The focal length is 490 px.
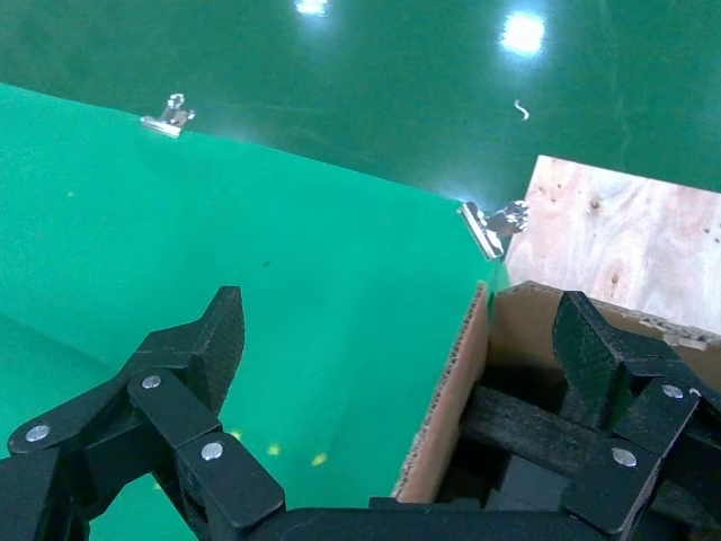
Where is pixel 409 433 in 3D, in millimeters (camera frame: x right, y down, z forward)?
(50, 167, 501)

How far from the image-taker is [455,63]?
0.644m

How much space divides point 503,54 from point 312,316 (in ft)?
1.349

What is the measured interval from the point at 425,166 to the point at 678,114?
0.951 ft

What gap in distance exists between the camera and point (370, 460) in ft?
1.663

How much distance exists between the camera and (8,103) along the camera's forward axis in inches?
33.38

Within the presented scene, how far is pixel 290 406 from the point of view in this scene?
1.800 ft

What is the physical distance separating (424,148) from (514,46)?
178 millimetres

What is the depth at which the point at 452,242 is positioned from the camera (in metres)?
0.553

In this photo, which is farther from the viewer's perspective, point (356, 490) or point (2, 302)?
point (2, 302)

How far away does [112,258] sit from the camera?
685 mm

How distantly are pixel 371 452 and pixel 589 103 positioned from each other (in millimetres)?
473

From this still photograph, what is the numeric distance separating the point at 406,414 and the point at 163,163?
488 millimetres

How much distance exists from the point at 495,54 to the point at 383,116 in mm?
163

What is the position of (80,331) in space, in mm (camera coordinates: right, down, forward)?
(-375, 82, 662)

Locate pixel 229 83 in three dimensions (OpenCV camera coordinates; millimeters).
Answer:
(-196, -278, 739)

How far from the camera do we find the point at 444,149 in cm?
61.1

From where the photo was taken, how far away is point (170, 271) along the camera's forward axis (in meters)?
0.648

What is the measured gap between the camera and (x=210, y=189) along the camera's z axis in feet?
2.191
